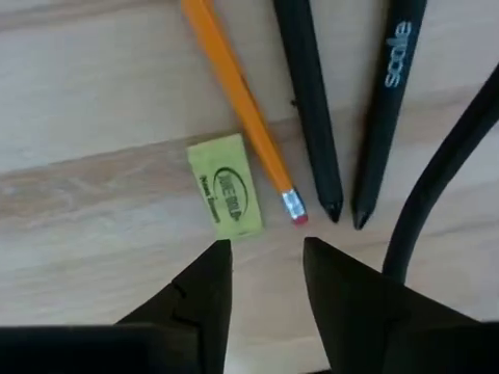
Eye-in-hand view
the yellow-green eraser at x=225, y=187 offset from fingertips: 1cm left; 1cm up; 2cm forward.
